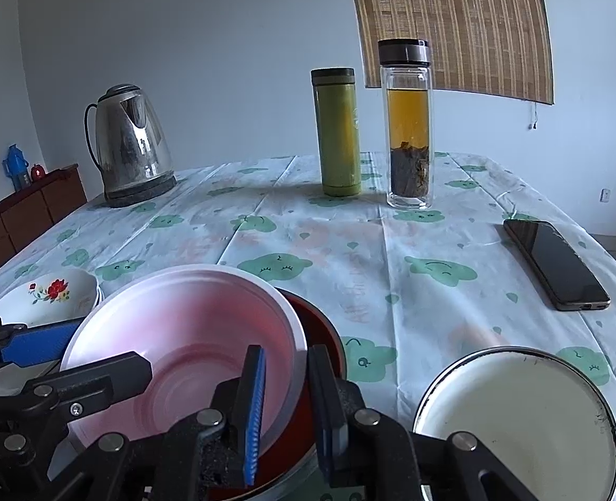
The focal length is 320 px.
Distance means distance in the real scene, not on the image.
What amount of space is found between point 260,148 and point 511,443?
71.66 inches

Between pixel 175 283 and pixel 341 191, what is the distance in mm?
337

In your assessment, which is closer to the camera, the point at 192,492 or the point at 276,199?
the point at 192,492

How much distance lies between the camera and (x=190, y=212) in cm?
46.0

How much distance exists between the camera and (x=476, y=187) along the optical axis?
0.463 meters

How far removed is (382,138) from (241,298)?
5.582ft

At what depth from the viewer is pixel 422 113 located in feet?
1.145

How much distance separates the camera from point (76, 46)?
1468 millimetres

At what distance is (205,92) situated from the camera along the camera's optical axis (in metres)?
1.625

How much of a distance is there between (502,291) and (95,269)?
438 millimetres

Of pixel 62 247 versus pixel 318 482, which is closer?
pixel 318 482

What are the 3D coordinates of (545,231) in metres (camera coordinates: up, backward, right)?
(0.028, -0.308, 0.286)

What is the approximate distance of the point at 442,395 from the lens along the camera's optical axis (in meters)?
0.126

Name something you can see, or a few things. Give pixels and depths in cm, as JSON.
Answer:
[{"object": "red bowl", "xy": [321, 330], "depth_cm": 14.5}]

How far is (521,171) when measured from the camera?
1.592 m

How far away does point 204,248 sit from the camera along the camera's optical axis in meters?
0.351

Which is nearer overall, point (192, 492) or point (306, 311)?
point (192, 492)

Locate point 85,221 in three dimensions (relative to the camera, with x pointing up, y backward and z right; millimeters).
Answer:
(64, -522, -434)
